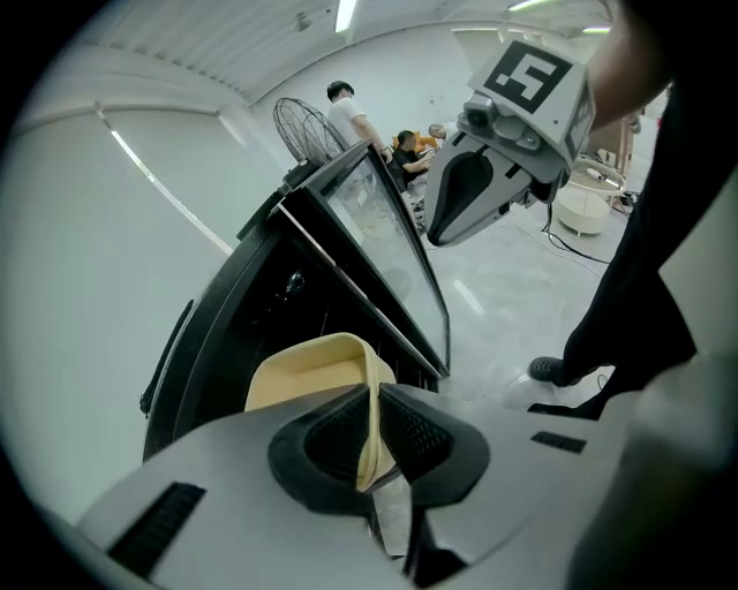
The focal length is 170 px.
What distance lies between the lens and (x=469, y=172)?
135mm

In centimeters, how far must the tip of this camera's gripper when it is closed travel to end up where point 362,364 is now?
4.1

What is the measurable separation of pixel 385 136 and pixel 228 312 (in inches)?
145.52

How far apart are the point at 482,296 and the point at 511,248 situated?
50.2 cm

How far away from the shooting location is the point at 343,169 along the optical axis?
265 millimetres

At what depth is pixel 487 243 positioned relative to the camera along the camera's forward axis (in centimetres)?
124.2

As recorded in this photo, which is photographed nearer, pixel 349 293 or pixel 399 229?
pixel 349 293

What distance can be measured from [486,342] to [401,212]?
0.865 metres

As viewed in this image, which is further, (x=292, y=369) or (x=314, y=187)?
(x=314, y=187)

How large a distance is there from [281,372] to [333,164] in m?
0.300

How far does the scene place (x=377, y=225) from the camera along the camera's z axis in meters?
0.429

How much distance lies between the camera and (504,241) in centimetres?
116.6

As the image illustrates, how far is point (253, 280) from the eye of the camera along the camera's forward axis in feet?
0.558

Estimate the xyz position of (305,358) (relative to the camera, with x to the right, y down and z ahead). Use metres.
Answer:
(-0.065, 0.062, 0.157)

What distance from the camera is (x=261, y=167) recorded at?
5.867 feet

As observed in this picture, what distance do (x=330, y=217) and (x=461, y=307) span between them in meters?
1.106

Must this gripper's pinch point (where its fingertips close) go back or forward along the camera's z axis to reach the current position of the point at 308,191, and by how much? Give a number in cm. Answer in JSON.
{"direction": "forward", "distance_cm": 7.6}

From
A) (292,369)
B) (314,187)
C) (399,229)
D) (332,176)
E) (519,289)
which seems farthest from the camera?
(519,289)

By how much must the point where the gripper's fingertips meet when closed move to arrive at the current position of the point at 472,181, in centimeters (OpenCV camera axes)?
(8.8, -16.3, 2.6)

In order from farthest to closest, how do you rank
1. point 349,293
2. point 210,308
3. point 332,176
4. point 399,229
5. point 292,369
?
point 399,229
point 349,293
point 332,176
point 292,369
point 210,308

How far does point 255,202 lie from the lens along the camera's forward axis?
4.722 feet

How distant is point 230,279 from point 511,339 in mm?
1186

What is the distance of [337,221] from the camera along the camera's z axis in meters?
0.226

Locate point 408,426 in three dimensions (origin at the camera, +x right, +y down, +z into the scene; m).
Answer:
(0.019, 0.068, 0.076)

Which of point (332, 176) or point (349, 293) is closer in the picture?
point (332, 176)

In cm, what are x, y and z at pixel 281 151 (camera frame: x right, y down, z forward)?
(-141.6, -228.4, 210.0)

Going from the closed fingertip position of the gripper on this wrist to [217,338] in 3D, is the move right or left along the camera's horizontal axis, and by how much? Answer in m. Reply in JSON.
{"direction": "left", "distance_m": 0.146}
